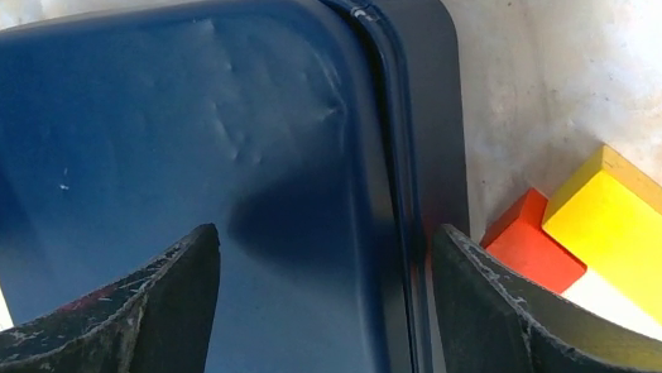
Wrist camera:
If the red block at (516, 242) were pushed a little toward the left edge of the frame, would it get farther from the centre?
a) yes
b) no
b

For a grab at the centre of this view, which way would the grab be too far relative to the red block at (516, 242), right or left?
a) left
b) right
a

